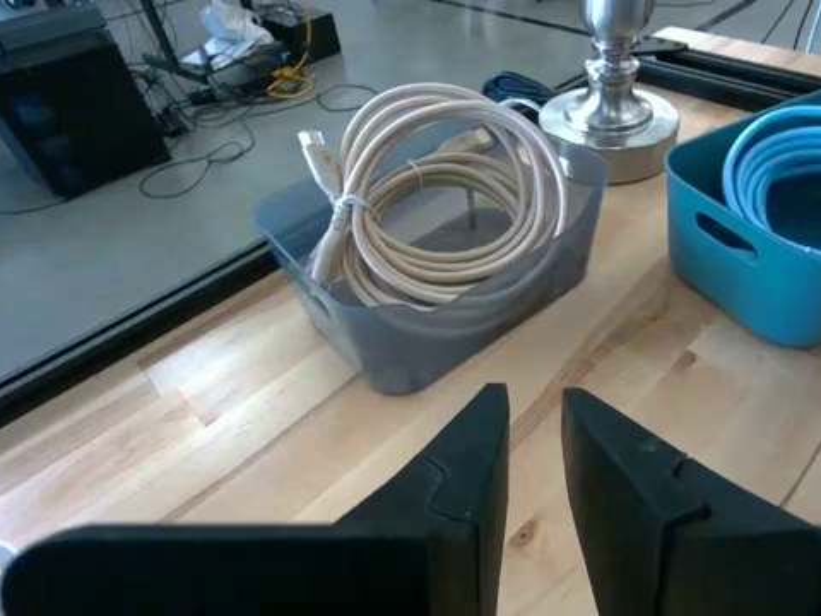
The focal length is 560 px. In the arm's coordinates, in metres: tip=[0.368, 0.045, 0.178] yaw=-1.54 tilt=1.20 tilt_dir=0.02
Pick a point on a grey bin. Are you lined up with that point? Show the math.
Grey bin: at (428, 349)
Spot straight below the gripper: below the image
Gap right in the image ≈ -0.040 m
Gap up in the image ≈ 0.152 m
Image right, in the arm's axes = (cos(yaw), sin(yaw)) = (cos(-1.54), sin(-1.54)) = (0.031, -1.000)
Image up, in the arm's axes = (-sin(yaw), cos(yaw)) = (1.000, 0.031)
Move = gap right × image right + gap up × image up = -0.040 × (0.031, -1.000) + 0.152 × (1.000, 0.031) = (0.151, 0.045) m
Goal = tip + move = (0.368, 0.045) + (0.151, 0.045) = (0.519, 0.090) m
Distance to move = √(0.151² + 0.045²) = 0.158 m
Lined up (within 0.02 m)? 0.158 ≥ 0.02, so no
